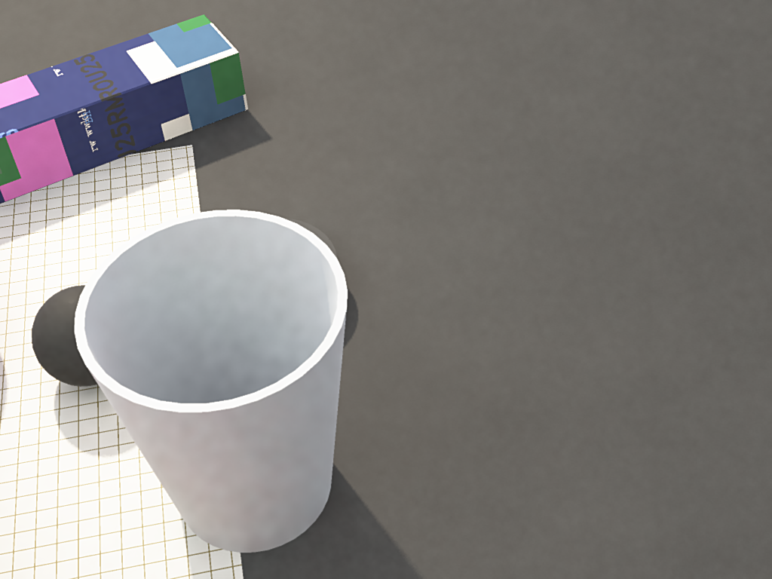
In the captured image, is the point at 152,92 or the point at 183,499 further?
the point at 152,92

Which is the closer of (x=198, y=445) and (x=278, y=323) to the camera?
(x=198, y=445)

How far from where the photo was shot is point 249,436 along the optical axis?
32.0cm

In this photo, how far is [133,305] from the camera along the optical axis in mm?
362

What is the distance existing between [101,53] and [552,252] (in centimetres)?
26.1

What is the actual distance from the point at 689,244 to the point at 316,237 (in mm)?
220

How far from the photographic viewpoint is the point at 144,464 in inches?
16.51

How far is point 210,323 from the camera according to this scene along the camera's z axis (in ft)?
1.28

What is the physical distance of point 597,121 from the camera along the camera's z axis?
1.835ft

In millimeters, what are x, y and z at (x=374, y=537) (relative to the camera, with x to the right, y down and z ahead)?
(-4, 94, 393)

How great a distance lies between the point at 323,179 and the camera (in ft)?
1.76

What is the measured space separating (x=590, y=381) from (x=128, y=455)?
194 mm

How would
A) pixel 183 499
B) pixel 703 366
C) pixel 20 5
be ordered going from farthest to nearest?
pixel 20 5
pixel 703 366
pixel 183 499

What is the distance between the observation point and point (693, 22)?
62.0cm

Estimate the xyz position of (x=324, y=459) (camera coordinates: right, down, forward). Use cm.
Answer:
(-2.2, 6.1, 37.1)

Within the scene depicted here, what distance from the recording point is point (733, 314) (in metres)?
0.46

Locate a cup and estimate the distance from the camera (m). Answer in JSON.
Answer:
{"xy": [223, 343], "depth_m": 0.398}

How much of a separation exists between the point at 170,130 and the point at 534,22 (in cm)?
22.9
